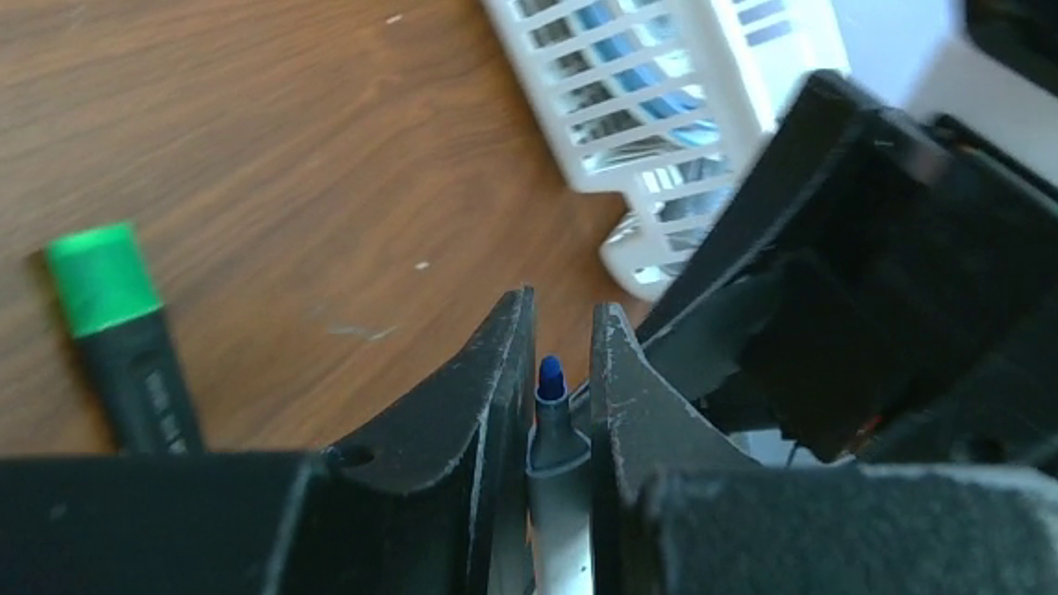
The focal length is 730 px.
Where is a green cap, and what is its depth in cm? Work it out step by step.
Pixel: (97, 267)
Edges: (85, 232), (119, 323)
Size in pixels = √((119 - 85)² + (323 - 232)²) = 97 px
True size ≈ 3.1 cm
Distance from the camera = focal length × true size / size in pixels = 730 × 3.1 / 97 = 23.3 cm
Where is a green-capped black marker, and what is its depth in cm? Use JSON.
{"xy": [113, 306], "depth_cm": 23.5}
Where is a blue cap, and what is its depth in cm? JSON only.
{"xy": [549, 390], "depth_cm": 12.5}
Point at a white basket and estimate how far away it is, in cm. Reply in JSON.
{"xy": [660, 10], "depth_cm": 40.7}
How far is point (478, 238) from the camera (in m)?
0.422
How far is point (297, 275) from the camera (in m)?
0.315
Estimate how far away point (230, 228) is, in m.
0.293
